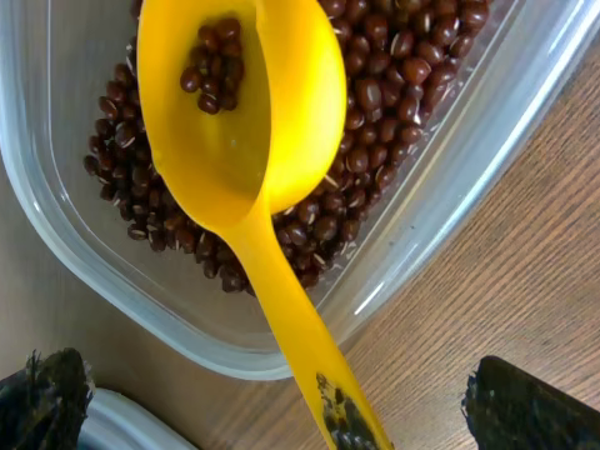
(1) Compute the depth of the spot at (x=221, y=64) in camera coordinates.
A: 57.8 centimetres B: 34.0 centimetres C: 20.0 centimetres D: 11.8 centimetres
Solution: D
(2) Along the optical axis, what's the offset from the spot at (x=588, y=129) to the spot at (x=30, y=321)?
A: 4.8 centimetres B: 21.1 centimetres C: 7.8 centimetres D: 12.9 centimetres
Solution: B
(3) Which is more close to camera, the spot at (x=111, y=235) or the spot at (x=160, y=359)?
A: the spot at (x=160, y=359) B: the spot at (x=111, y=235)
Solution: B
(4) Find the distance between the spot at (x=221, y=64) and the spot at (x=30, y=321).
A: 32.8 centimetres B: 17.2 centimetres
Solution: A
